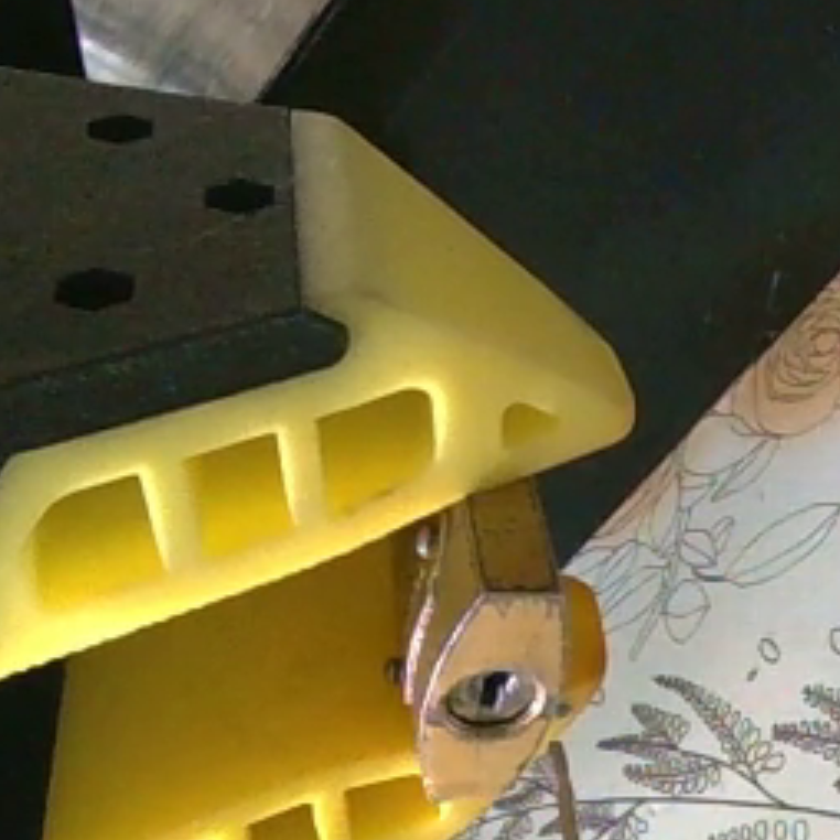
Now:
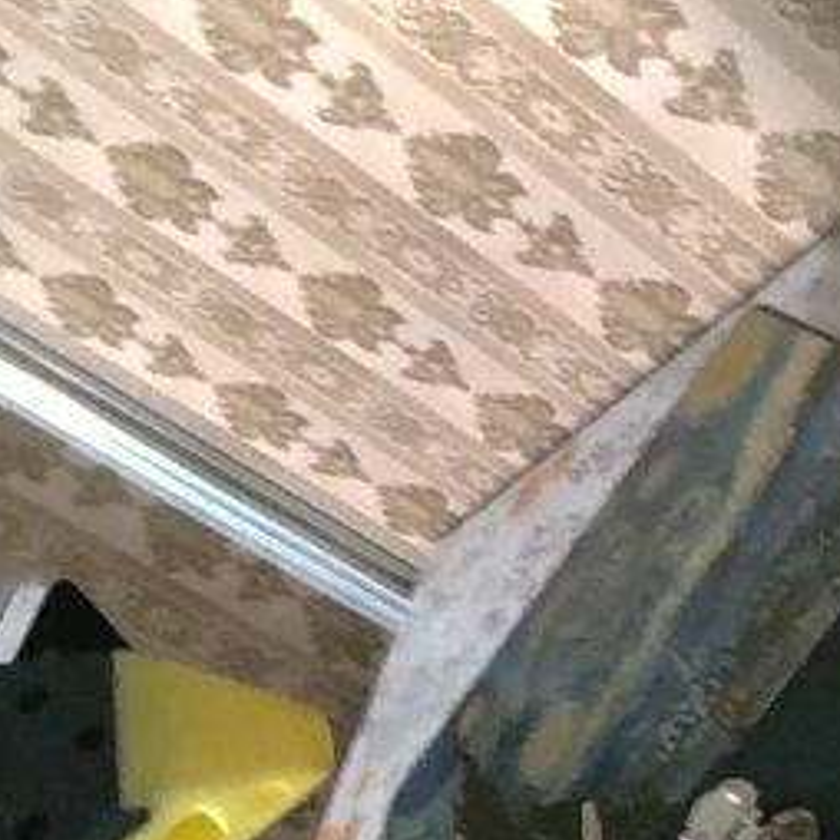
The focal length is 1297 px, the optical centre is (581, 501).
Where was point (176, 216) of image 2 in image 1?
out of view
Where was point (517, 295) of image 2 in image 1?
out of view
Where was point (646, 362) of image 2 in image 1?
out of view
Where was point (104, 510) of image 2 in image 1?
out of view
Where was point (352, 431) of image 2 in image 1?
out of view
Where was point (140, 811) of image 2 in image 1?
moved
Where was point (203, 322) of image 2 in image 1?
out of view
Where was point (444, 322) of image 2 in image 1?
out of view
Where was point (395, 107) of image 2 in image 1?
out of view
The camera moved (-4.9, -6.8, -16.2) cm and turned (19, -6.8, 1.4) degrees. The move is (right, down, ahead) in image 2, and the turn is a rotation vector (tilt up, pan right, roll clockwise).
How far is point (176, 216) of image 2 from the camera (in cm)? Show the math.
Match in image 1: out of view, so can't triangulate
Estimated depth ≈ 79.9 cm
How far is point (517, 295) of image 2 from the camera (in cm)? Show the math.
Match in image 1: out of view, so can't triangulate
Estimated depth ≈ 78.0 cm
